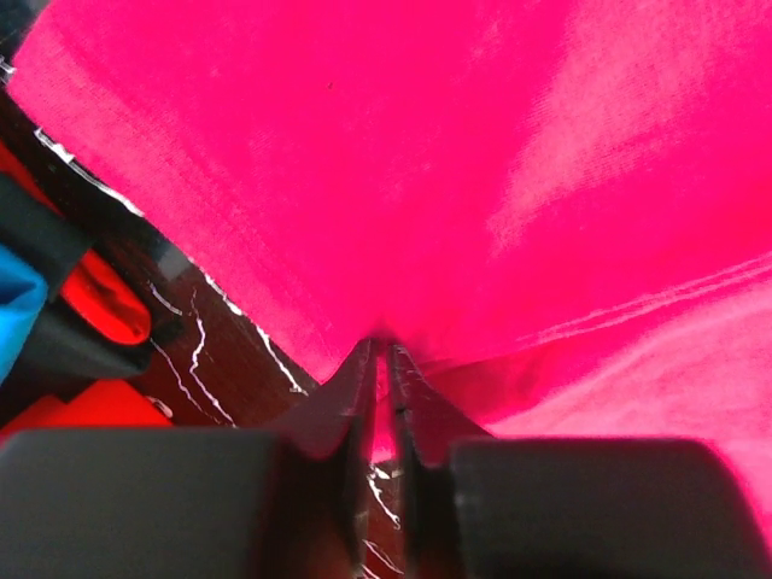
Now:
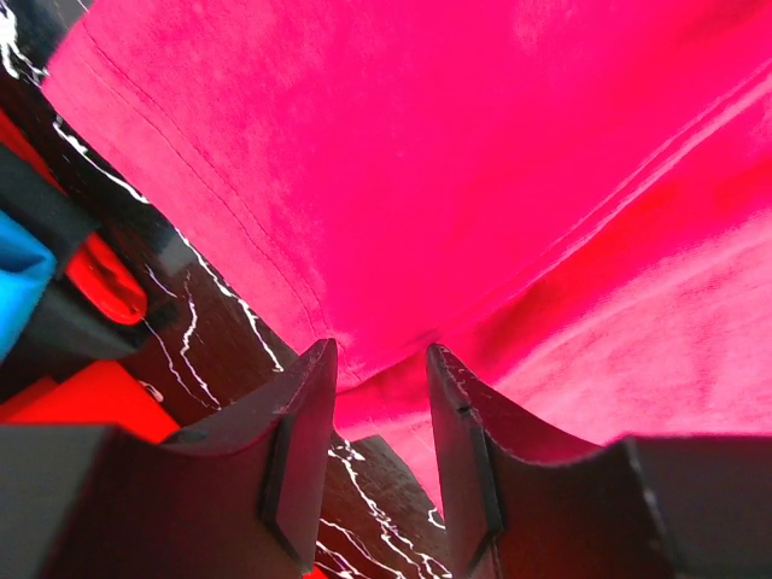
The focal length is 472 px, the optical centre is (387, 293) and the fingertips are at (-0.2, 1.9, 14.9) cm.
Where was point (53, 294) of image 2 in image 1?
[48, 320]
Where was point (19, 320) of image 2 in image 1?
[12, 351]
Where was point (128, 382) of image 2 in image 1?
[136, 399]
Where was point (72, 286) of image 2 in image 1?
[69, 308]
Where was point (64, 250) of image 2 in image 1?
[57, 273]
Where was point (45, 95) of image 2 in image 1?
[11, 95]
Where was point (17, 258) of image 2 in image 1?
[5, 287]
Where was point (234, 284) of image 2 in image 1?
[240, 302]
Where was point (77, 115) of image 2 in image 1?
[50, 117]
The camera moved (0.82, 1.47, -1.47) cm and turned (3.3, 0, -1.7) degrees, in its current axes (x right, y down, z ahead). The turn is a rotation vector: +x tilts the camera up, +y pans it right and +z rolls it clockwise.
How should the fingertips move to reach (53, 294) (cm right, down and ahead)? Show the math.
In image 1: (48, 320)
Lens distortion: small
Corrected for the turn = (48, 320) rotated by (-3.3, 0, 1.7) degrees = (45, 337)
Shift in y = 337 - 294 = 43 px
Pixels from centre = 337 - 293 = 44 px
Depth = (focal length * move down - pixels from centre * move ahead) / shift = (472 * 1.47 - 44 * (-1.47)) / 43 = (693.84 - (-64.68)) / 43 = 758.52 / 43 = 17.6 cm
Right of the camera ≈ -12.6 cm
Down from the camera ≈ 0.0 cm
From the fingertips = (right, down, depth) - fingertips = (-12.6, 0.0, 17.6) - (-0.2, 1.9, 14.9) = (-12.4, -1.9, 2.7) cm
Between the fingers? no
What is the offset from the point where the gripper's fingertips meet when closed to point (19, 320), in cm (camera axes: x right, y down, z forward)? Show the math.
In image 1: (12, 351)
Lens distortion: small
Corrected for the turn = (12, 351) rotated by (-3.3, 0, 1.7) degrees = (7, 368)
Shift in y = 368 - 320 = 48 px
Pixels from centre = 368 - 293 = 75 px
Depth = (focal length * move down - pixels from centre * move ahead) / shift = (472 * 1.47 - 75 * (-1.47)) / 48 = (693.84 - (-110.25)) / 48 = 804.09 / 48 = 16.8 cm
Right of the camera ≈ -13.3 cm
Down from the camera ≈ 1.0 cm
From the fingertips = (right, down, depth) - fingertips = (-13.3, 1.0, 16.8) - (-0.2, 1.9, 14.9) = (-13.1, -0.9, 1.9) cm
Between the fingers? no
